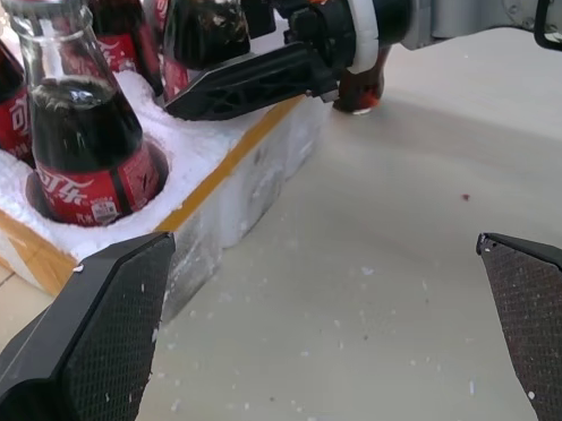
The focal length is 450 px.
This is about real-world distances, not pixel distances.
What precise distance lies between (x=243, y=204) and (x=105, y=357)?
0.706 ft

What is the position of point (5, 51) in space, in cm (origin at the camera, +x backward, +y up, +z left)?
(-22.4, 8.0, 13.8)

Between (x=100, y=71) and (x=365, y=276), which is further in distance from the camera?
(x=365, y=276)

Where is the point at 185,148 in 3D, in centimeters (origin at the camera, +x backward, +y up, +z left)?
(-23.2, 3.2, 4.9)

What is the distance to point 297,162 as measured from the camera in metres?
0.34

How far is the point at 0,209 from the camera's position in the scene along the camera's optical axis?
0.20 metres

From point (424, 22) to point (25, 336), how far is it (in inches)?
9.61

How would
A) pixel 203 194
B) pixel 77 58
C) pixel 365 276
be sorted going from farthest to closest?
pixel 365 276 → pixel 203 194 → pixel 77 58

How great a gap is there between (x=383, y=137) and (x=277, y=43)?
168mm

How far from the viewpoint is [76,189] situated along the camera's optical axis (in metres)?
0.20

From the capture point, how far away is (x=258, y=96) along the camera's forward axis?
9.08 inches

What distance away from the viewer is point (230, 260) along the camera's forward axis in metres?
0.30

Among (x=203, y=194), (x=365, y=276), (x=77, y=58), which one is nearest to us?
(x=77, y=58)

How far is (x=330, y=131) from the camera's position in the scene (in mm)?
397

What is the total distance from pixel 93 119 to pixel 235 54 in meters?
0.09

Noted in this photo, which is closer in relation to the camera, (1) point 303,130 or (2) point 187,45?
(2) point 187,45

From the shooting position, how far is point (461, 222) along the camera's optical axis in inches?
13.01

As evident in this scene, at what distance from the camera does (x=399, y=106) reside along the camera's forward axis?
1.410 ft

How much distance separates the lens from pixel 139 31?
27.7 centimetres

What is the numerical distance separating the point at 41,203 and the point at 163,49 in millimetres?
105

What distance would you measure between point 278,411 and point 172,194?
0.417 feet

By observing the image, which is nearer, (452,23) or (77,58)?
(77,58)

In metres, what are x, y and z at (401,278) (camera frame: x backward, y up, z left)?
(-0.294, -0.045, -0.079)
